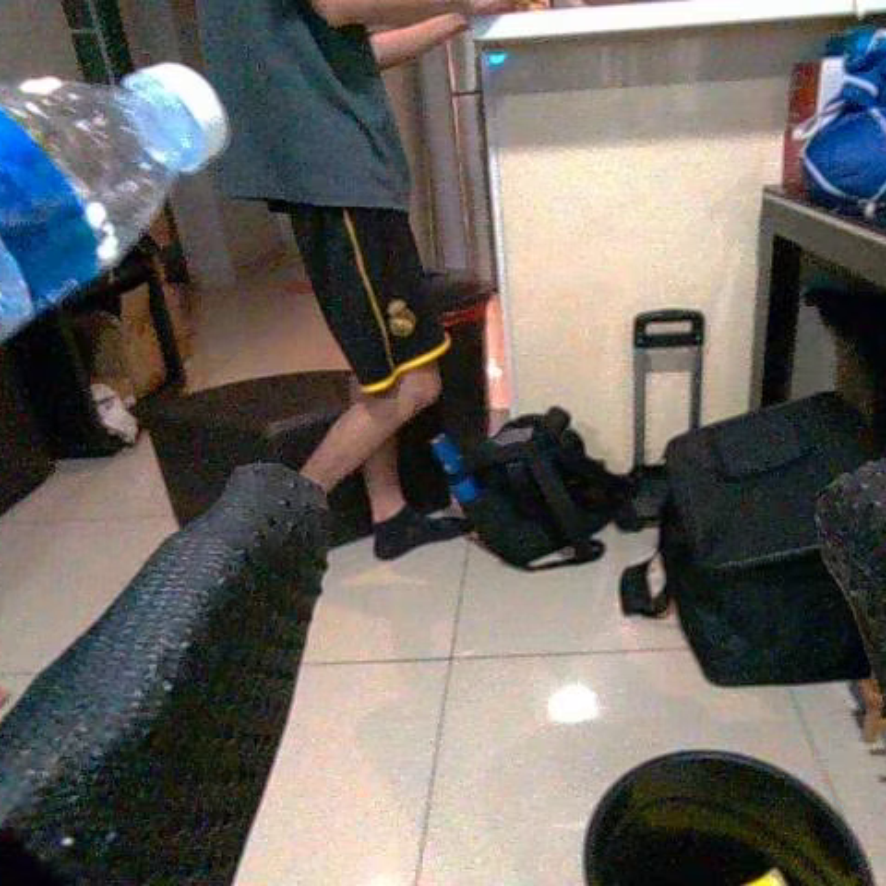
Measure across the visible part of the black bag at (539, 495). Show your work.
Real size ≈ 29.5 cm
Opposite edges: (489, 439), (595, 557)
Apparent size = √((595 − 489)² + (557 − 439)²) = 159 px
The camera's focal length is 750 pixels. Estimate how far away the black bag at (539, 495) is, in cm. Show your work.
Distance from the camera = focal length × real size / apparent size = 750 × 29.5 / 159 = 139.2 cm
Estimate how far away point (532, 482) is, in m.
1.35
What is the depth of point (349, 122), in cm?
110.6
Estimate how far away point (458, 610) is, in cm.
130.9
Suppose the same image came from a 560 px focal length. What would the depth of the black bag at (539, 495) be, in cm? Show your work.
Distance from the camera = focal length × real size / apparent size = 560 × 29.5 / 159 = 103.9 cm
